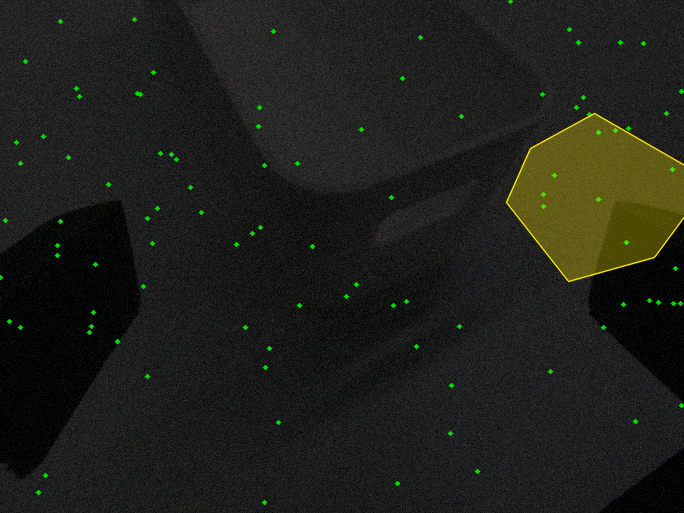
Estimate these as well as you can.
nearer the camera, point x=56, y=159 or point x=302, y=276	Point x=302, y=276.
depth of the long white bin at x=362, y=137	0.261 metres.
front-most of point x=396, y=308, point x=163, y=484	Point x=163, y=484.
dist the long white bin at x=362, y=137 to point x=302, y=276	0.113 metres.
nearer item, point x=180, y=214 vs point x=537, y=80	Point x=537, y=80.
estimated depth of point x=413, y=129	0.233 metres.
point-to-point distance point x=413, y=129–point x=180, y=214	0.125 metres.
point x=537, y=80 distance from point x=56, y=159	0.239 metres.
